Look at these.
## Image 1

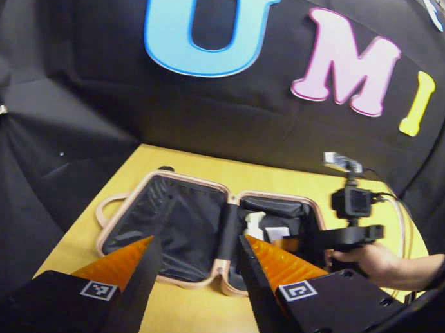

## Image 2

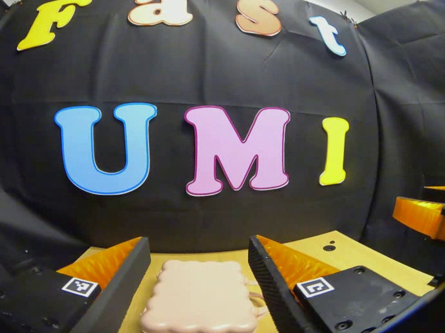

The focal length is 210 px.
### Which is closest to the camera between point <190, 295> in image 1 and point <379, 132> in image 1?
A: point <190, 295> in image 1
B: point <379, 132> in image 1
A

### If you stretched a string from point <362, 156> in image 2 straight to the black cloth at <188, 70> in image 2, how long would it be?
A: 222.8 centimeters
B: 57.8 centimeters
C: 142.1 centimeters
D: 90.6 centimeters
D

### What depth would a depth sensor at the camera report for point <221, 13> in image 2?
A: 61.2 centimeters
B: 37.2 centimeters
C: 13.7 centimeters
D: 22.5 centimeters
A

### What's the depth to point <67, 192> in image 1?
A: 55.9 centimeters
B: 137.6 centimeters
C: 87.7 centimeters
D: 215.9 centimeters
A

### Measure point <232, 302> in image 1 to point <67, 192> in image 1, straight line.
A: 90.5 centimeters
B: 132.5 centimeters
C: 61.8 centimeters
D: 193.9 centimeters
C

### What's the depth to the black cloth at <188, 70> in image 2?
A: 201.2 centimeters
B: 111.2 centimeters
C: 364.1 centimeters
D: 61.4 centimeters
D

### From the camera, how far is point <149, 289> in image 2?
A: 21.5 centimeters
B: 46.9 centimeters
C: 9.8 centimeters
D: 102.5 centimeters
B

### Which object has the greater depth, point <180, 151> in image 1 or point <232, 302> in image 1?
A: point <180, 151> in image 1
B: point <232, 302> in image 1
A

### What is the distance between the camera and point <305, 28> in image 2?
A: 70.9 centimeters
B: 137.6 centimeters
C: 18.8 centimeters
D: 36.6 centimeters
A

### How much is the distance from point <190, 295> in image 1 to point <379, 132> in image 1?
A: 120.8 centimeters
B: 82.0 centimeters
B

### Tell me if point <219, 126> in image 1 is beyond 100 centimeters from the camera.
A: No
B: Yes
A

